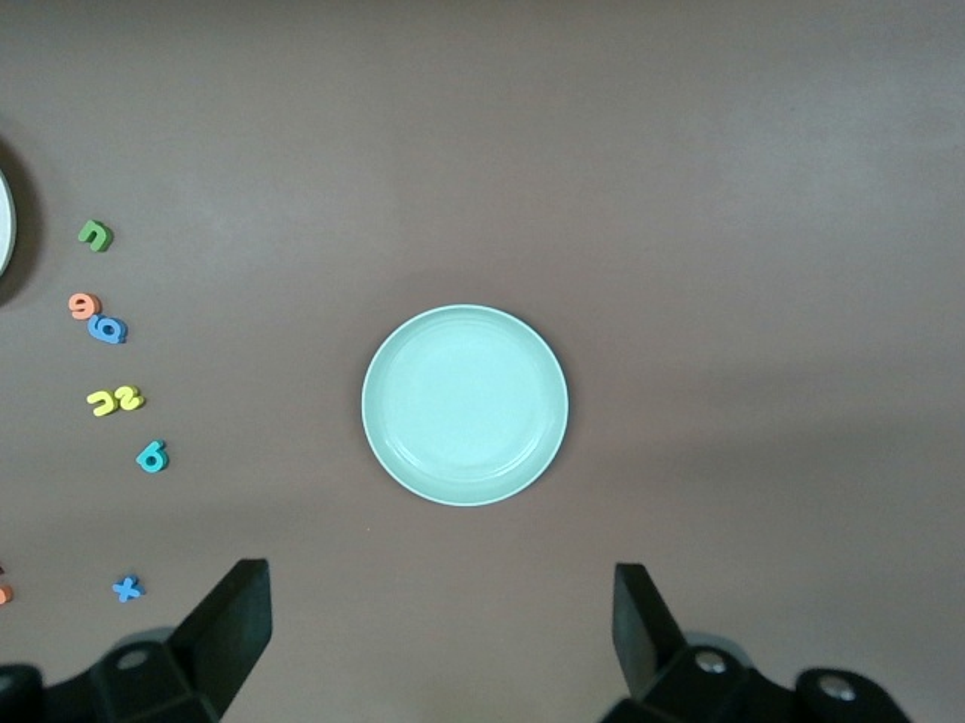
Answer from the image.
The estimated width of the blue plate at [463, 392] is 19.8 cm.
